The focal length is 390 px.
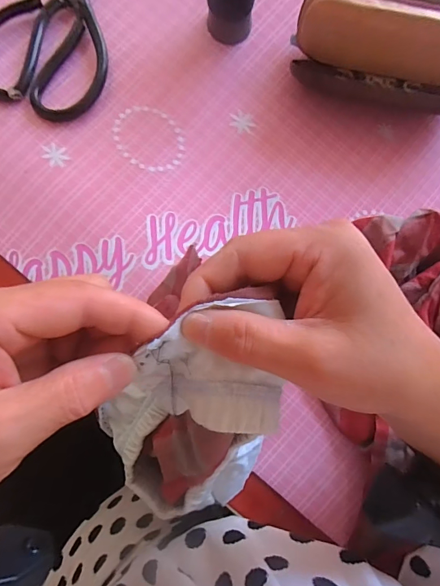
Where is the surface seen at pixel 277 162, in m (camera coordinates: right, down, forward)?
(0.051, -0.114, 0.355)

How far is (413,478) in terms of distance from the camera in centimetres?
21.4

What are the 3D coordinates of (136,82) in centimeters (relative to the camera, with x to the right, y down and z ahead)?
(-7.3, -18.3, 36.3)

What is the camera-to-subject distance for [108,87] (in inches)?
14.23

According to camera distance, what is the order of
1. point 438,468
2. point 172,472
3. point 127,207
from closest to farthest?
point 438,468
point 172,472
point 127,207

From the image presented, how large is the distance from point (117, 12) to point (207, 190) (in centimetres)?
18.2

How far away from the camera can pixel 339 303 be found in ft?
0.500

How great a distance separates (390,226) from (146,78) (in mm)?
247

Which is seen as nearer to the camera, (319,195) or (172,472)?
(172,472)

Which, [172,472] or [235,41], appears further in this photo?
[235,41]

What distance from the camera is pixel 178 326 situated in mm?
161

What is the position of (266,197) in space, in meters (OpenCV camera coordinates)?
(0.041, -0.081, 0.347)

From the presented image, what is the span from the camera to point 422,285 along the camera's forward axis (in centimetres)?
29.3

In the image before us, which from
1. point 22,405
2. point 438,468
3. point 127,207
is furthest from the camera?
point 127,207

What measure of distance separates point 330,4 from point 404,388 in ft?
1.017

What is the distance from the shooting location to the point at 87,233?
1.094 feet

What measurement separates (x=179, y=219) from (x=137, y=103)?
0.111 metres

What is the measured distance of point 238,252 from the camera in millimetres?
165

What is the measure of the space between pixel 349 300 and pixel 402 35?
0.913 ft

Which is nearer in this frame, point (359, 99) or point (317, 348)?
point (317, 348)

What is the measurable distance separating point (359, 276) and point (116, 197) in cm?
24.6

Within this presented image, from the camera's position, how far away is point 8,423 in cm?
13.0

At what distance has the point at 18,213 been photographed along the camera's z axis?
0.336 m
